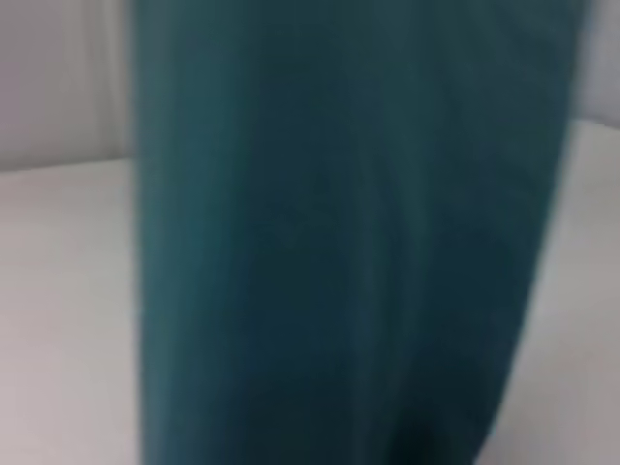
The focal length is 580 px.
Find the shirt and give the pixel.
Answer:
(339,243)

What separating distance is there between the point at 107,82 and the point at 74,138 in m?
0.066

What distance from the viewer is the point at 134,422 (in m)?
0.299

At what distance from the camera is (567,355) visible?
38.0 centimetres

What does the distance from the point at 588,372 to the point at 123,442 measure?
27.3 cm

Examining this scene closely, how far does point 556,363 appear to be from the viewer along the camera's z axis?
0.372 metres

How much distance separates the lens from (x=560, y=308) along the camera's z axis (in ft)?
1.421

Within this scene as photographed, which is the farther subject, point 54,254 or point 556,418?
point 54,254

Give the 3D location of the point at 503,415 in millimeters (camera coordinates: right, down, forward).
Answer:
(103, 100, 326)

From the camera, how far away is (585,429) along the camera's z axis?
1.048ft

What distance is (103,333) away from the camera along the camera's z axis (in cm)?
36.4

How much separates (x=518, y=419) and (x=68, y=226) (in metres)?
0.374

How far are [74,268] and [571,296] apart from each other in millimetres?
371

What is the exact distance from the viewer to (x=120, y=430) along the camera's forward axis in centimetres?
29.5

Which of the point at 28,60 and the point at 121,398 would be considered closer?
the point at 121,398

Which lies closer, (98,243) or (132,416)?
(132,416)

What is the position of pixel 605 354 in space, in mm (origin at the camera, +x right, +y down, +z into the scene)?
(188, 78, 384)

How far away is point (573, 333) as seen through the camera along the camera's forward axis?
0.403 m
